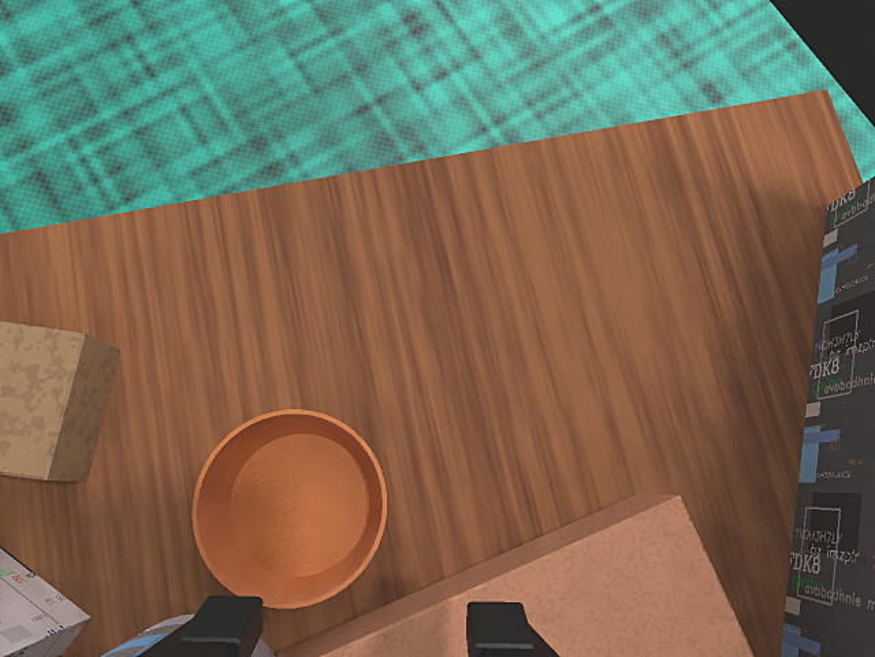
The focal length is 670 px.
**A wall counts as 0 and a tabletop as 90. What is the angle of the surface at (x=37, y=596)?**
Roughly 0°

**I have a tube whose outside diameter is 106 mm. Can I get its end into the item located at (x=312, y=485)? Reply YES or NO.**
NO

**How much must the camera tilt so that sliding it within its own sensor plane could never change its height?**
Roughly 14°

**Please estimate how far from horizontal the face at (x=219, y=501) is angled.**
Roughly 73°

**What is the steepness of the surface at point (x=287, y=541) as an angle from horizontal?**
Roughly 0°

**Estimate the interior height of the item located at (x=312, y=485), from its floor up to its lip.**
Roughly 20 mm

